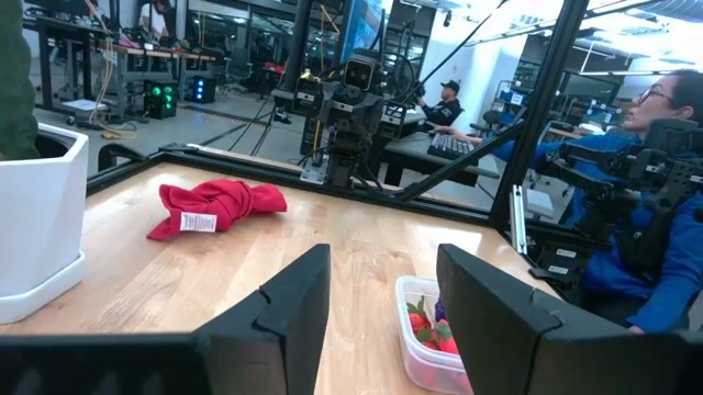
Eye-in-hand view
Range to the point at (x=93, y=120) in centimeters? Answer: 367.0 cm
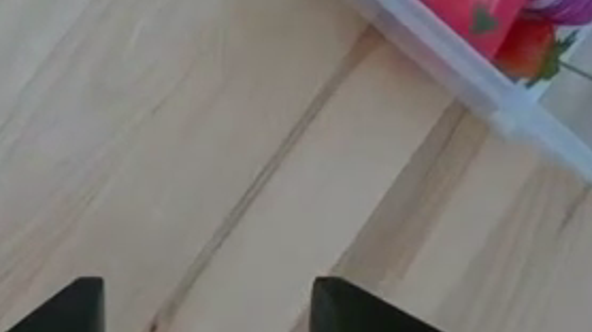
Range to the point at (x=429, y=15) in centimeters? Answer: 25.1 cm
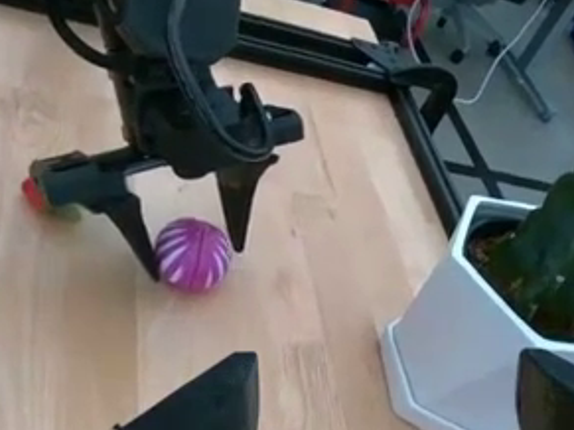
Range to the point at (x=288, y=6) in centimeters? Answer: 85.9 cm
